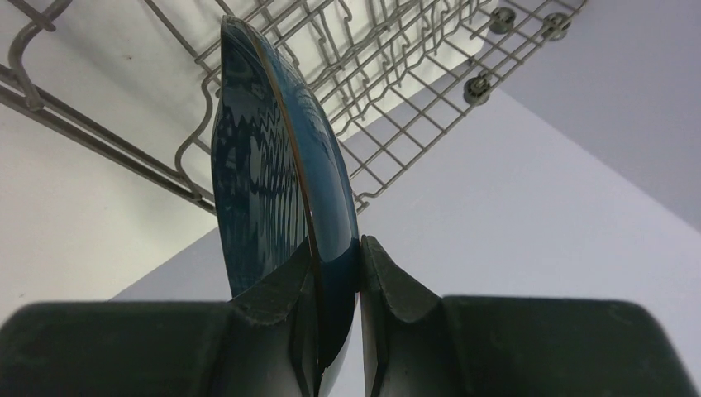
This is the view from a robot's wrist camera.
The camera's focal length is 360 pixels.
Looking through the camera, point (696, 169) is about 398 mm away.
In the real scene, point (381, 33) and point (483, 214) are separated by 257 mm, point to point.
The estimated depth of point (291, 302) from the camera is 78 mm.
The distance between the lens and point (479, 266) is 429 mm.
